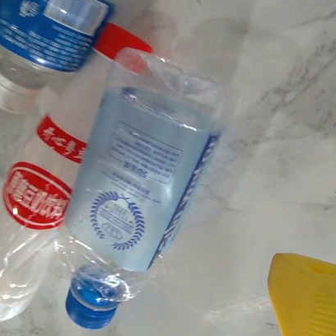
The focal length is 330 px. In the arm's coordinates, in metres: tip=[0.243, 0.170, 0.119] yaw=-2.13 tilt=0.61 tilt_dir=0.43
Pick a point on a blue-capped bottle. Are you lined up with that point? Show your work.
Blue-capped bottle: pixel (139, 192)
Spot straight below the gripper: (228, 190)
Error right in the picture ≈ -0.025 m
Error up in the picture ≈ 0.008 m
Picture right, in the arm's axes = (cos(yaw), sin(yaw)) = (cos(-2.13), sin(-2.13)) = (-0.531, -0.848)
Picture up, in the arm's axes = (-sin(yaw), cos(yaw)) = (0.848, -0.531)
Move = error right × picture right + error up × picture up = -0.025 × (-0.531, -0.848) + 0.008 × (0.848, -0.531) = (0.020, 0.017) m
Target = tip + move = (0.243, 0.170) + (0.020, 0.017) = (0.263, 0.187) m
Length of the move = √(0.020² + 0.017²) = 0.026 m
Lined up (within 0.02 m)? 0.026 ≥ 0.02, so no
